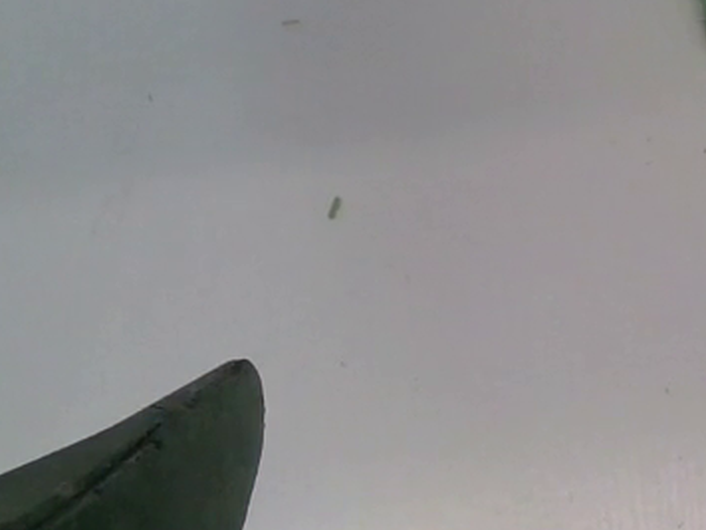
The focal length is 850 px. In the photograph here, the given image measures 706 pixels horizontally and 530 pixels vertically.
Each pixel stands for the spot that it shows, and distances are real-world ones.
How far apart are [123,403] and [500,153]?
153mm

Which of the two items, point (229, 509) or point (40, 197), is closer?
point (229, 509)

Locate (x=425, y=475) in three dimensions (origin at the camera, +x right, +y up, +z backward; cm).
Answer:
(2.6, -7.5, -30.5)

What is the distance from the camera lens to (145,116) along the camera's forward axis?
0.980 feet

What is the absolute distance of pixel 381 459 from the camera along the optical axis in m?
0.304

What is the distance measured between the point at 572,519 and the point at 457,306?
0.091 meters

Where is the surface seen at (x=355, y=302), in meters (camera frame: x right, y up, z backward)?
(0.002, -0.013, -0.303)

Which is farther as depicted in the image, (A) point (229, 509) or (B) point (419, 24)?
(B) point (419, 24)

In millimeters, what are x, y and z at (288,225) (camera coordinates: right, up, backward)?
(-20, 13, -301)

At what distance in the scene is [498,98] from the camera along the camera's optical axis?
11.97 inches

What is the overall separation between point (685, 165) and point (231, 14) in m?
0.171

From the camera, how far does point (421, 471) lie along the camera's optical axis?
0.304 m

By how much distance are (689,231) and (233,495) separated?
22.8cm

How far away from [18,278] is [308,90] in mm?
111

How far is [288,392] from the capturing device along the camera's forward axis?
30.2 centimetres

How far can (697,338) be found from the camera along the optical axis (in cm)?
30.9

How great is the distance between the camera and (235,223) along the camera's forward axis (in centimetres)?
30.0

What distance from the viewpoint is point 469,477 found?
12.02 inches

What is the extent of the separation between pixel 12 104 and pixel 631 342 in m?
0.225

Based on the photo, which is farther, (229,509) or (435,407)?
(435,407)

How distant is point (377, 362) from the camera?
0.303m
